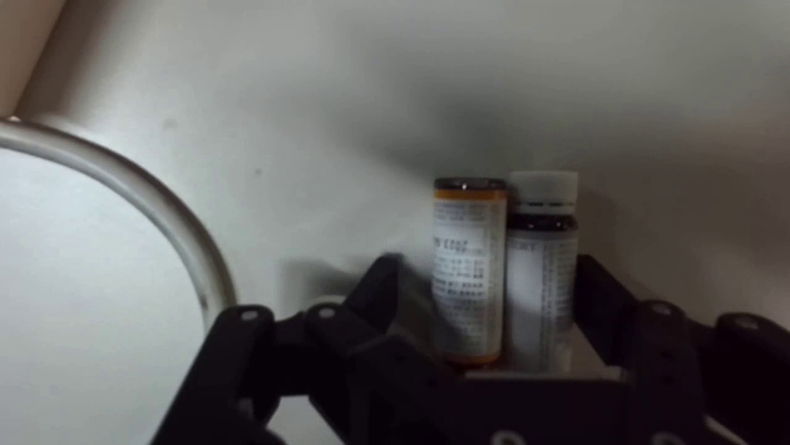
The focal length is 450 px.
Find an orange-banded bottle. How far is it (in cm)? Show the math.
Location: (470, 198)
Opposite edges: (433, 272), (504, 273)
Span in the image = √((504 − 433)² + (273 − 272)²) = 71 px
True span ≈ 2.2 cm
Distance from the camera = focal length × true span ÷ span in the image = 450 × 2.2 ÷ 71 = 13.9 cm
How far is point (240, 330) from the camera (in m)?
0.11
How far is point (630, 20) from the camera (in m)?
0.16
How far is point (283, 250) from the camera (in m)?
0.15
